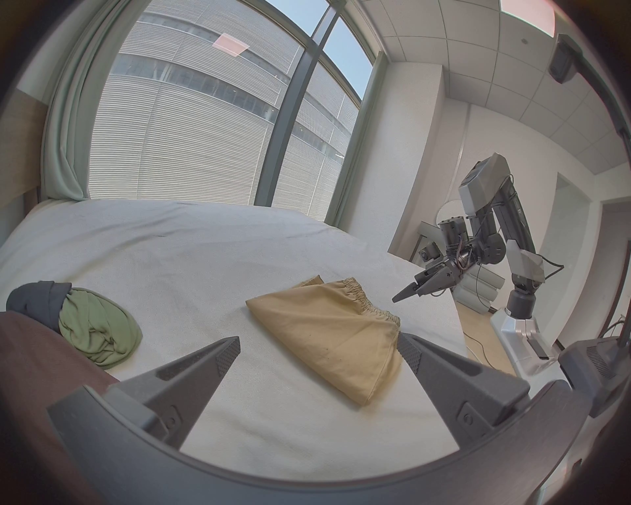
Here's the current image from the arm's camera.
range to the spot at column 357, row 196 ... 2.04 m
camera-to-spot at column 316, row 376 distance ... 0.21 m
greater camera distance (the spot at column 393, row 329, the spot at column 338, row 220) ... the spot at column 338, row 220
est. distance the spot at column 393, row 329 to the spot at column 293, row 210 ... 1.49 m
